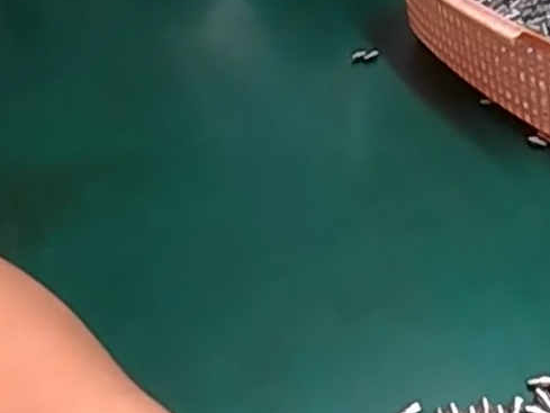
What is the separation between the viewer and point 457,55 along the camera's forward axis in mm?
409

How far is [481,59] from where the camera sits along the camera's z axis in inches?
15.03

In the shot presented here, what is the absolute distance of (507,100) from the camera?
0.385m

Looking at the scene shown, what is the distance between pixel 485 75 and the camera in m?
0.390

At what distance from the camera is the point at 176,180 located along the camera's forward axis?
2.314 feet

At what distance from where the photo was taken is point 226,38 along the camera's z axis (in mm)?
605

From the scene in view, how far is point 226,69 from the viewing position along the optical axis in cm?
61.3

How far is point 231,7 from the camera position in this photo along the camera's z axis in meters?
0.589

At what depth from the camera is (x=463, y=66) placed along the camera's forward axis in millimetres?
406
